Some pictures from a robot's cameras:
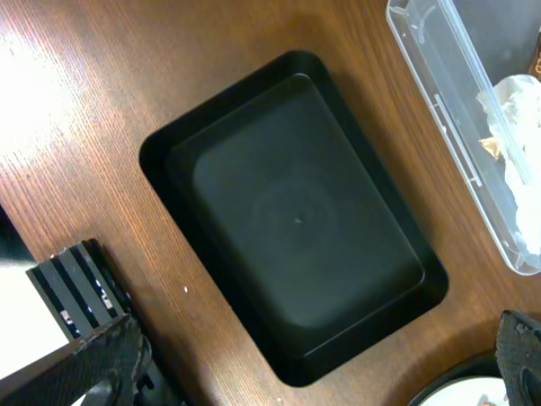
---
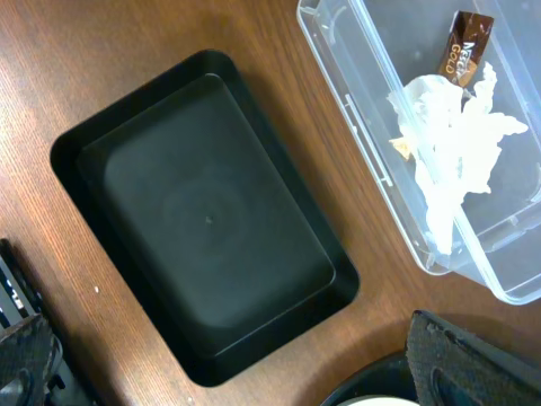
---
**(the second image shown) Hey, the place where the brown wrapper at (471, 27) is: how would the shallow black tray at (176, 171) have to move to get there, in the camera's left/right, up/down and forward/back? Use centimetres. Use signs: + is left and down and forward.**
(-29.0, -14.0, -0.8)

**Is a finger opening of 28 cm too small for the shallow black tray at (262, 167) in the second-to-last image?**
no

